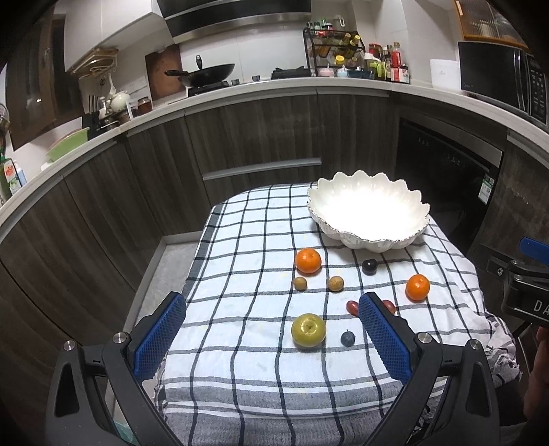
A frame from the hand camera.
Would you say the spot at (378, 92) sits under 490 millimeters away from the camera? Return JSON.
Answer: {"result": false}
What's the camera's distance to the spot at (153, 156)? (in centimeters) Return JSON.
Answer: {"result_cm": 88.8}
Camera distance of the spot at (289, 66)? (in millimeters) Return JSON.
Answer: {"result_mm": 1070}
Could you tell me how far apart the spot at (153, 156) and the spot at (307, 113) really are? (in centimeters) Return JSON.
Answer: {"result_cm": 77.2}
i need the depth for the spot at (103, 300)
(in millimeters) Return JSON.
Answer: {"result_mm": 621}
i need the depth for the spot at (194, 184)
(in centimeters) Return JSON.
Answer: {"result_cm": 100.6}
